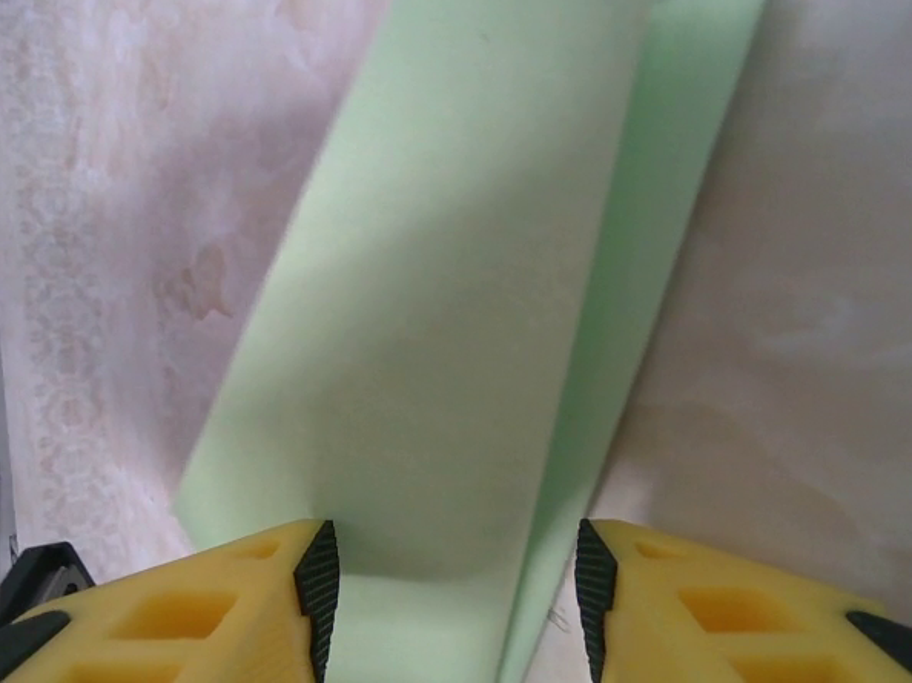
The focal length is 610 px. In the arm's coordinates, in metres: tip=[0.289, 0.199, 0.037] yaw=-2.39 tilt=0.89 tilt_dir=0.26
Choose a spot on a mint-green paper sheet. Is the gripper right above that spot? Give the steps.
Mint-green paper sheet: pixel (426, 390)
Going straight down, the gripper lands at: (539, 514)
Gap right in the picture ≈ -0.020 m
Gap up in the picture ≈ 0.021 m
Picture right, in the arm's axes = (cos(yaw), sin(yaw)) = (cos(-2.39), sin(-2.39)) = (-0.731, -0.683)
Picture up, in the arm's axes = (-sin(yaw), cos(yaw)) = (0.683, -0.731)
Move = gap right × picture right + gap up × picture up = -0.020 × (-0.731, -0.683) + 0.021 × (0.683, -0.731) = (0.029, -0.002) m
Target = tip + move = (0.289, 0.199) + (0.029, -0.002) = (0.318, 0.197) m
Distance to move = √(0.029² + (-0.002)²) = 0.029 m
Lined up (within 0.02 m)? 0.029 ≥ 0.02, so no
